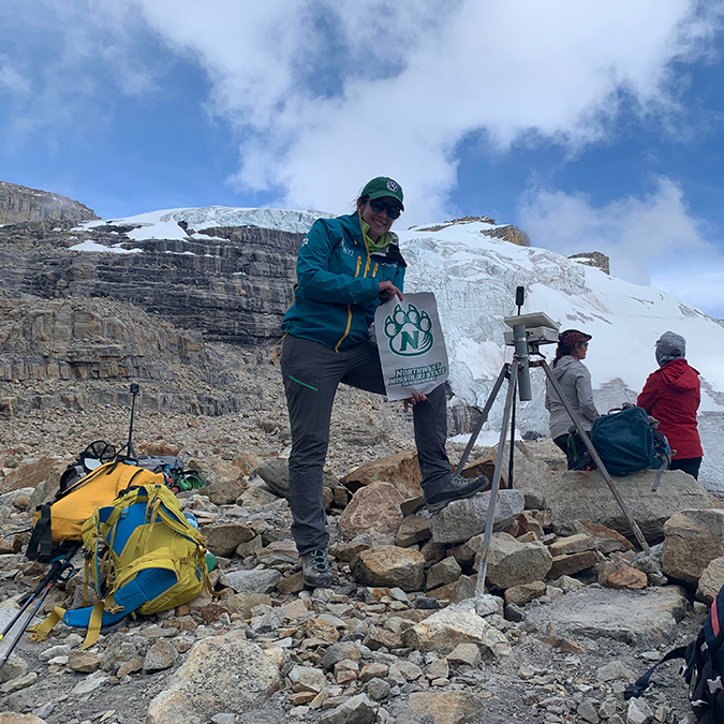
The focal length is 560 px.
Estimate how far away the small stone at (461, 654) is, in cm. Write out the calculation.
Edges: (445, 657), (481, 657)
Physical size: about 12.8 cm
Size in the image = 481 - 445 = 36 px
Depth = focal length * physical size / size in the image = 560 * 12.8 / 36 = 199.1 cm
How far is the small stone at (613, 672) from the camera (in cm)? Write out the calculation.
Edges: (596, 677), (634, 674)
Physical size: about 13.5 cm
Size in the image = sqrt((634 - 596)^2 + (677 - 674)^2) = 38 px
Depth = focal length * physical size / size in the image = 560 * 13.5 / 38 = 198.9 cm
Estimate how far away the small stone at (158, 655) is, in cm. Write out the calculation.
Edges: (144, 657), (177, 657)
Physical size: about 12.0 cm
Size in the image = 177 - 144 = 33 px
Depth = focal length * physical size / size in the image = 560 * 12.0 / 33 = 203.6 cm
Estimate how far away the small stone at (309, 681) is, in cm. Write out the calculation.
Edges: (289, 679), (326, 679)
Physical size: about 12.2 cm
Size in the image = 326 - 289 = 37 px
Depth = focal length * physical size / size in the image = 560 * 12.2 / 37 = 184.6 cm
